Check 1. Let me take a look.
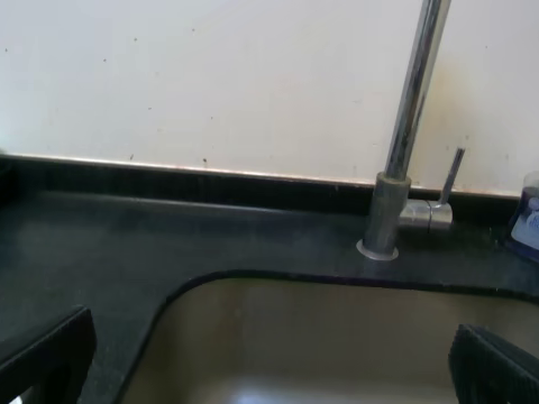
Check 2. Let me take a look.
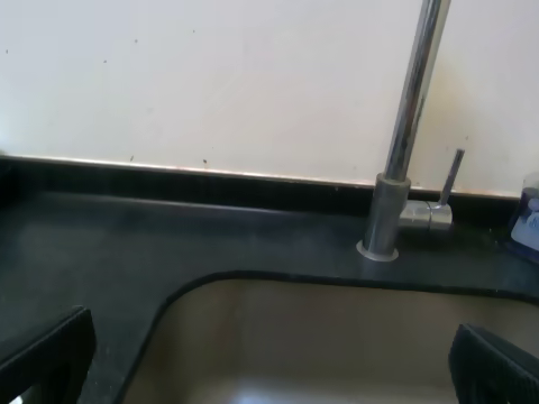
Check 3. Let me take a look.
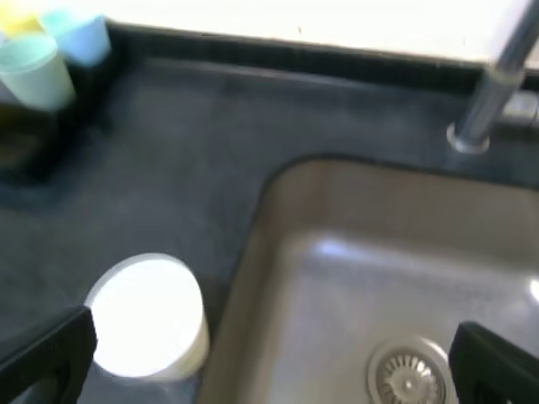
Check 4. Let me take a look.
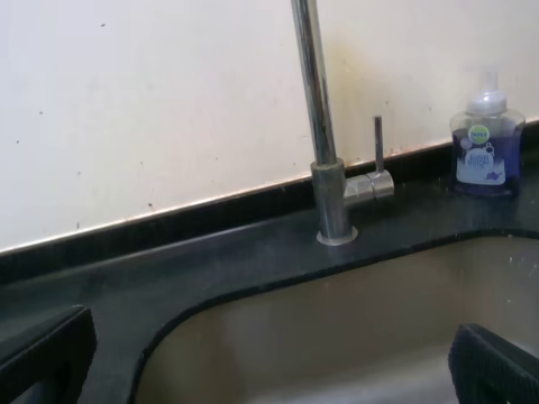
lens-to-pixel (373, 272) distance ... 38 cm
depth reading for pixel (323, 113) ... 36 cm
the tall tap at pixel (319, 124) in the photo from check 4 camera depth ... 37 cm
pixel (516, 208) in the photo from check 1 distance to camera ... 48 cm
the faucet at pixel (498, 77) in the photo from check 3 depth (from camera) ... 35 cm
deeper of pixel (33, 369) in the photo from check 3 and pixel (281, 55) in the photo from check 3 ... Pixel (281, 55) in the photo from check 3
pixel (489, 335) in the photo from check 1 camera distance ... 8 cm
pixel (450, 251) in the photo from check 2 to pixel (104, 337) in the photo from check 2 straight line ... 37 cm
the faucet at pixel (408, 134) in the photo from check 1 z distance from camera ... 36 cm
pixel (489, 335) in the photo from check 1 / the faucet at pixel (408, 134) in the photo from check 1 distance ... 30 cm
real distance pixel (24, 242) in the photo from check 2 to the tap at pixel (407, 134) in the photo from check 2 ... 41 cm
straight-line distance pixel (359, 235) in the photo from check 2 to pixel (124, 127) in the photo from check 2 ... 32 cm
